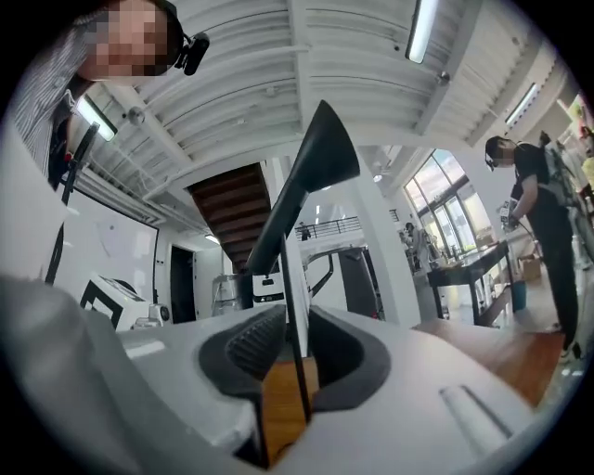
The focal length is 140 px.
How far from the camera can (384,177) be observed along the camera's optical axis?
648.6 cm

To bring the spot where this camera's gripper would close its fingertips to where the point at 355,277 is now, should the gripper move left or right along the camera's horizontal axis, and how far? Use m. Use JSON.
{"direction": "right", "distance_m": 0.601}

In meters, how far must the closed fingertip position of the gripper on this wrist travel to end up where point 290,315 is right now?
0.10

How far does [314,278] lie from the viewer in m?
1.51

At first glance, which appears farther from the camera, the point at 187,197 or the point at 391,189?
the point at 391,189

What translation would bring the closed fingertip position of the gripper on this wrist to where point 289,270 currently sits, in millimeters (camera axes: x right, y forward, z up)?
(-7, 102, 1)

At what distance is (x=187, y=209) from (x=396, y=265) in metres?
3.44

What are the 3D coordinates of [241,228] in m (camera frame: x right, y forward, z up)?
(-1.051, 2.508, 0.146)

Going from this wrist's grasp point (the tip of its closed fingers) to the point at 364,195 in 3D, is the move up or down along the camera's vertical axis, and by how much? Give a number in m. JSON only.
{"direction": "up", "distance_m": 0.418}

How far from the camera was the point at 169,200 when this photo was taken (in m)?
1.95

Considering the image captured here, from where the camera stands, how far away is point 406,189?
254.08 inches

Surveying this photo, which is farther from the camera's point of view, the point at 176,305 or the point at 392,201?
the point at 392,201

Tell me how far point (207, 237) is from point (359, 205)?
3.65 m

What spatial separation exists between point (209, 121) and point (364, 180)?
6.064ft

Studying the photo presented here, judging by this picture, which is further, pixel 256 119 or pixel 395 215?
pixel 395 215

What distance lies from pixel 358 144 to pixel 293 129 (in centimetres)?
89.5

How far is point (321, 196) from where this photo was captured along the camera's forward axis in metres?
7.37

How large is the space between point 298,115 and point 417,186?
24.070 ft

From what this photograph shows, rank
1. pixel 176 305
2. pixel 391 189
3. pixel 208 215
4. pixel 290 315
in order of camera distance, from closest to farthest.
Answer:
pixel 290 315 → pixel 208 215 → pixel 176 305 → pixel 391 189

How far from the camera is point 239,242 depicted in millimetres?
2713

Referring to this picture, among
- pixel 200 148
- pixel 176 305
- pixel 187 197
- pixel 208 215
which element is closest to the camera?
pixel 200 148

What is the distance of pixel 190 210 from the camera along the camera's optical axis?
2.45 meters

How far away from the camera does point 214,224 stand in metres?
2.42

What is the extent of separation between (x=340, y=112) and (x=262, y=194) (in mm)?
1624

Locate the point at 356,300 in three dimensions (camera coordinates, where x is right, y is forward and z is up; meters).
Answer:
(0.599, 1.292, -0.649)

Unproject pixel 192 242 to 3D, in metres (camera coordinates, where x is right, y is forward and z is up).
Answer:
(-2.893, 3.313, -0.169)

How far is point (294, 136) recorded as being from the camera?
4.780ft
